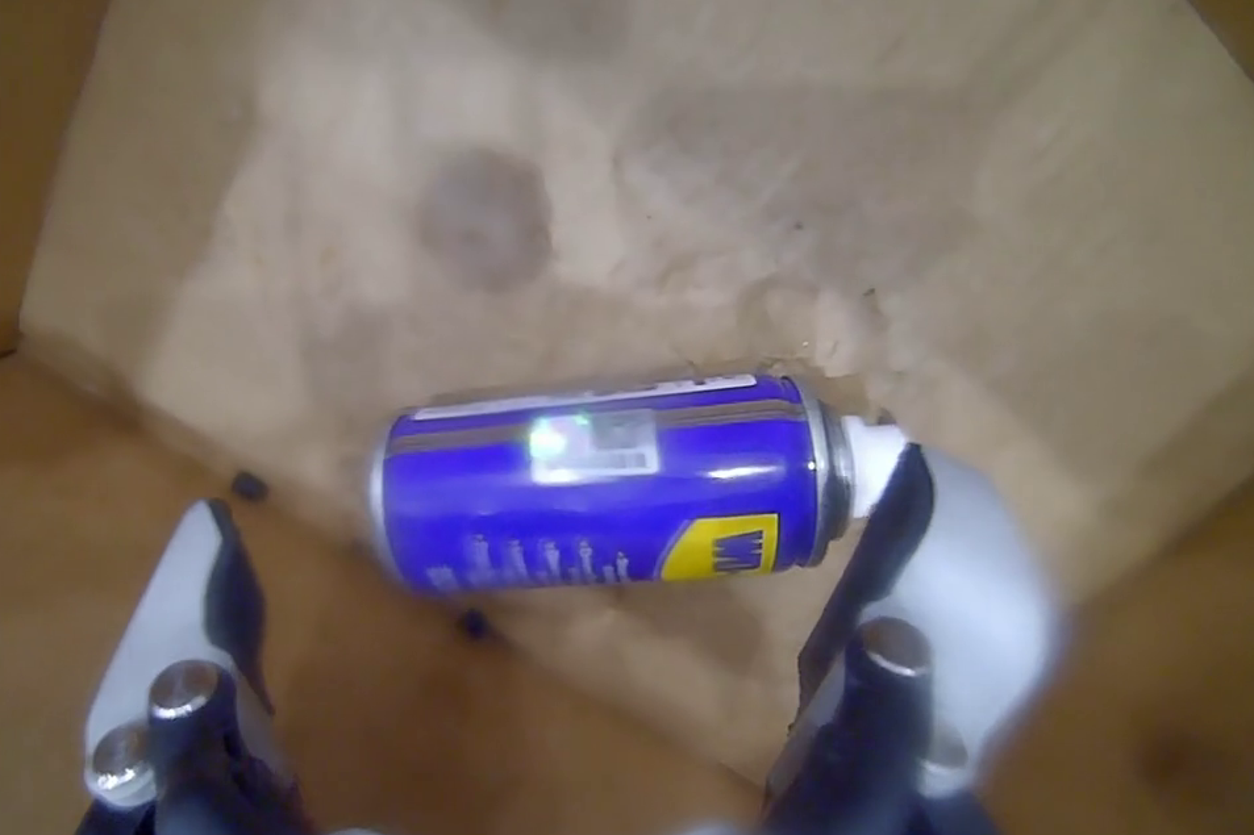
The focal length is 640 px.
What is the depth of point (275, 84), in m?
0.137
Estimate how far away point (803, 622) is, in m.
0.185
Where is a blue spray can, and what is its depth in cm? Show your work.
Location: (607, 495)
Edges: (630, 389), (647, 581)
Size in the image = √((647 - 630)² + (581 - 389)²) = 193 px
Actual size ≈ 4.1 cm
Depth = focal length · actual size / size in the image = 640 · 4.1 / 193 = 13.6 cm
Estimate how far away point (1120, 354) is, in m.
0.141
